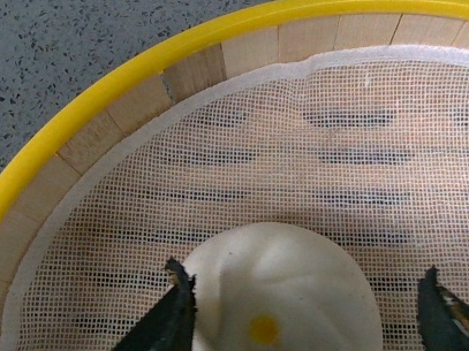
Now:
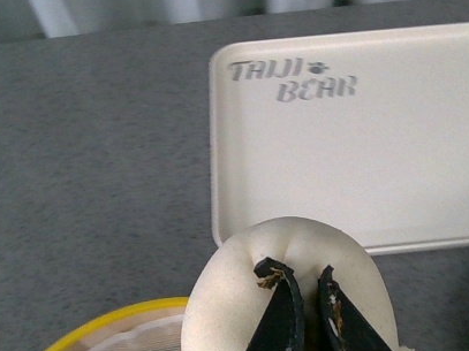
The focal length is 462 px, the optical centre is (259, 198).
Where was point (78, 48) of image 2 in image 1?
out of view
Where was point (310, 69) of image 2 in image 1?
out of view
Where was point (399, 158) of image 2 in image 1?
out of view
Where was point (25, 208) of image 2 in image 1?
out of view
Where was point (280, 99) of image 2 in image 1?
out of view
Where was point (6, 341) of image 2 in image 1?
[69, 68]
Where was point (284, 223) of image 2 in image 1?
moved
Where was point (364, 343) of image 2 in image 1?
on the gripper
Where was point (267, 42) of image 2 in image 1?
out of view
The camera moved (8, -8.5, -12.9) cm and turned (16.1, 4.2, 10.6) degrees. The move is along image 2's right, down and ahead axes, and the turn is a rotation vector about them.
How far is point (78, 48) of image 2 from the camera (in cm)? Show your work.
In image 1: out of view, so can't triangulate
Depth by eye ≈ 52.8 cm
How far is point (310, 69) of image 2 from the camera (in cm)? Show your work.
In image 1: out of view, so can't triangulate
Depth by eye ≈ 49.7 cm
